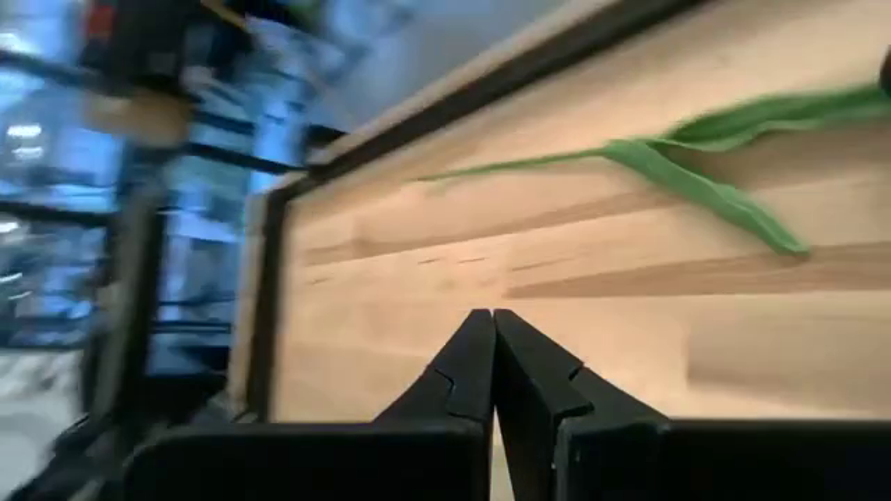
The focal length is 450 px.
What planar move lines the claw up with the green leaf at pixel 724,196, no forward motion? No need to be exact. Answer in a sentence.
Move the gripper 4 inches to the right and 0 inches up.
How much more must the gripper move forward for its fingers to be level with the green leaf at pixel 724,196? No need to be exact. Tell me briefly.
4 inches in the pointing direction.
